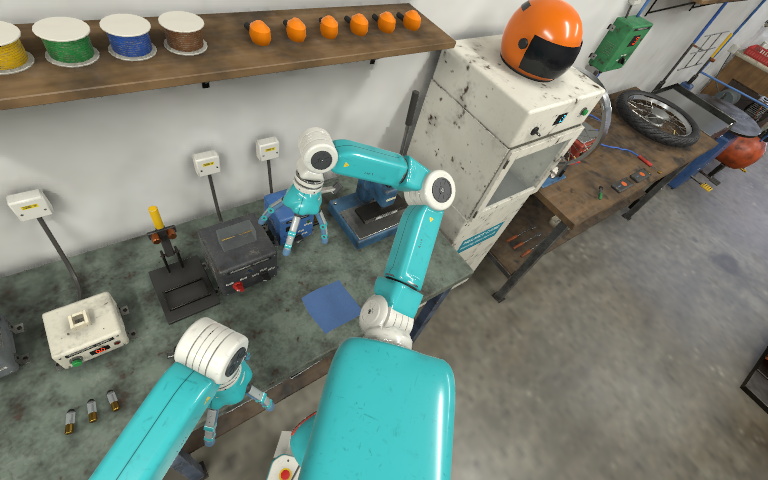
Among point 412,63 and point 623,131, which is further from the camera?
point 623,131

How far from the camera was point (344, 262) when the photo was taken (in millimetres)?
1388

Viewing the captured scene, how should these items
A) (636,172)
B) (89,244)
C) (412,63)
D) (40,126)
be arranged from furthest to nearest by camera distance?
(636,172), (412,63), (89,244), (40,126)

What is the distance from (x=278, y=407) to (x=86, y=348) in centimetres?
101.1

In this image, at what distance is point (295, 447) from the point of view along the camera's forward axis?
0.721m

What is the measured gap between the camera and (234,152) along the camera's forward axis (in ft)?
4.135

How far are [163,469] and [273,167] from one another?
3.646 ft

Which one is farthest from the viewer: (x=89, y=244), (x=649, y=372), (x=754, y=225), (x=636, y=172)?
(x=754, y=225)

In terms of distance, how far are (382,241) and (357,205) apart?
172mm

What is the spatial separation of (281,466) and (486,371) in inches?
46.59

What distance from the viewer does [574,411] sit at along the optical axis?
2108 mm

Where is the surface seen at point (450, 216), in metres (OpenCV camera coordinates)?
(0.292, -0.103, 1.685)

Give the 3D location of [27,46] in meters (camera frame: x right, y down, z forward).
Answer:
(-0.656, -0.356, 0.706)

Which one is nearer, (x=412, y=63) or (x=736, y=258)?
(x=412, y=63)

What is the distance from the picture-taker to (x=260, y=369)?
110.4 centimetres

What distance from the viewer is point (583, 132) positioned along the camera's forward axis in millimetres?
2108

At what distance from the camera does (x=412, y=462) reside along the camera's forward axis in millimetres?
627

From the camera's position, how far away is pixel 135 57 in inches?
29.48

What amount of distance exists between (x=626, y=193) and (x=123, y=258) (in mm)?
2285

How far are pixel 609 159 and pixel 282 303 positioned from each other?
78.80 inches

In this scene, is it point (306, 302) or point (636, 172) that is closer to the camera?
point (306, 302)

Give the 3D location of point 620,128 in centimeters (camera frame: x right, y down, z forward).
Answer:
(151.6, -71.5, 245.9)

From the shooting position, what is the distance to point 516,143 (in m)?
1.314
